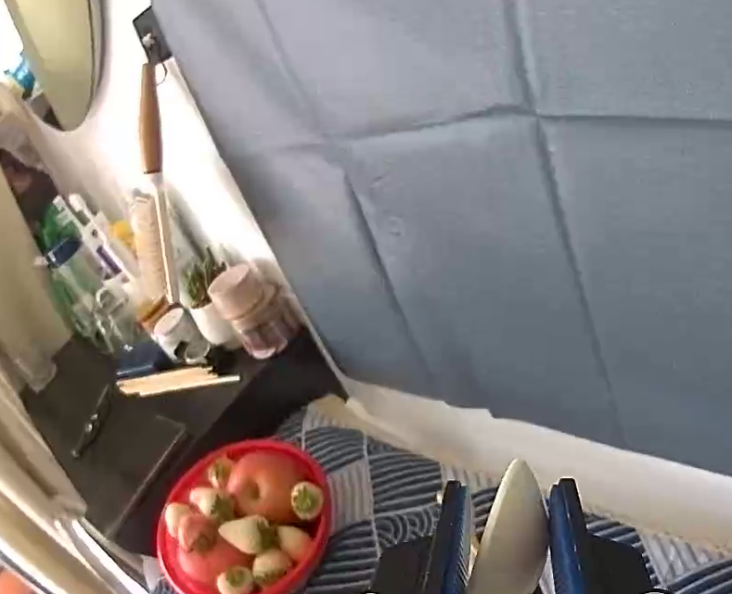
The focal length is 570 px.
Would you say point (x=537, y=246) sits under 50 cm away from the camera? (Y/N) Y
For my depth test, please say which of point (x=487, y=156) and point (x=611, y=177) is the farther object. Farther: point (x=487, y=156)
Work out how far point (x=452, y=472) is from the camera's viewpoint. Depth: 52.0 cm.
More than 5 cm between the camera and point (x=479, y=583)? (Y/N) Y
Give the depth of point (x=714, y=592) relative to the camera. Looks like 31.6 cm.
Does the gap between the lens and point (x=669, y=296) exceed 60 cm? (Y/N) N
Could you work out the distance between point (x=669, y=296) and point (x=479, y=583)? Roughly 27.2 cm.
